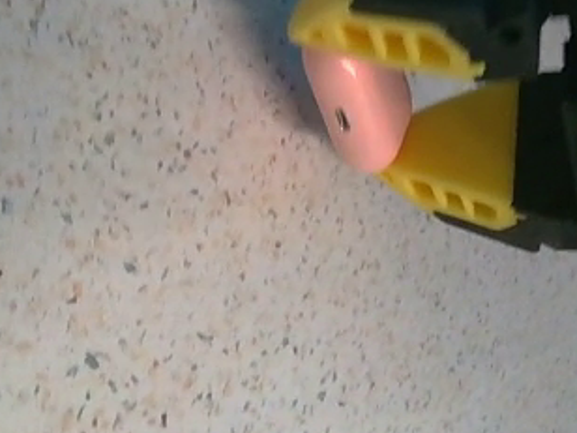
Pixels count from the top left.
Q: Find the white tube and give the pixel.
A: I'd need a view that shows the white tube, and this one doesn't.
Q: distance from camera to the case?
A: Somewhere near 0.228 meters.
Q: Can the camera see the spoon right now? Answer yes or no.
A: no
